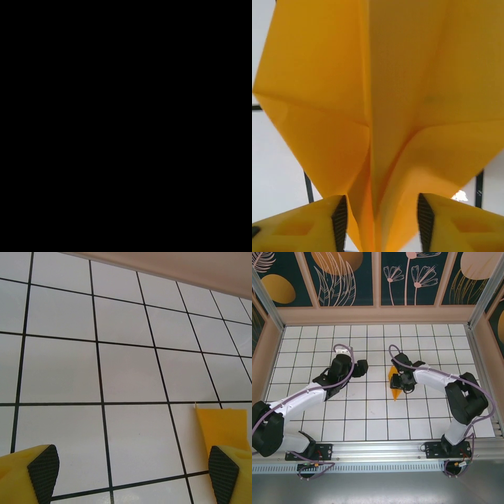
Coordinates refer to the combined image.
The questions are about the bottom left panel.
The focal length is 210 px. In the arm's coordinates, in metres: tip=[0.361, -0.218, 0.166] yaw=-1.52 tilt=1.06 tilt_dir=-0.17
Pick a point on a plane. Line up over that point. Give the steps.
Plane: at (221, 426)
Where the gripper would land: (77, 483)
Offset right in the image: about 0.204 m
Offset up in the image: about 0.087 m
Image right, in the arm's axes = (cos(yaw), sin(yaw)) = (cos(-1.52), sin(-1.52)) = (0.051, -0.999)
Image up, in the arm's axes = (-sin(yaw), cos(yaw)) = (0.999, 0.051)
Move = offset right * image right + offset up * image up = 0.204 * (0.051, -0.999) + 0.087 * (0.999, 0.051) = (0.097, -0.199) m
Goal = tip + move = (0.361, -0.218) + (0.097, -0.199) = (0.458, -0.417) m
Length of the move = sqrt(0.097^2 + (-0.199)^2) = 0.221 m
Already lined up (within 0.02 m)? 0.221 >= 0.02, so no
